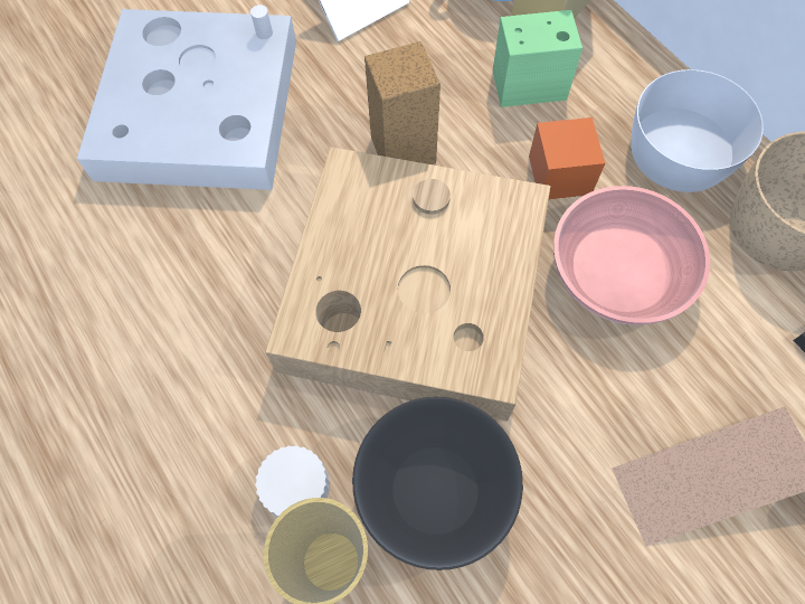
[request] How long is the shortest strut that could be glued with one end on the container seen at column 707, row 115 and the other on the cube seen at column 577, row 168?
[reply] 4.3 cm
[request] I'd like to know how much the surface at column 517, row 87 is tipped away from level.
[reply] 90 degrees
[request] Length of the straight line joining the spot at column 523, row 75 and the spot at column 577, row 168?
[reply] 12.1 cm
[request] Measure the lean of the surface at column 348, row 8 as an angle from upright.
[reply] 41 degrees
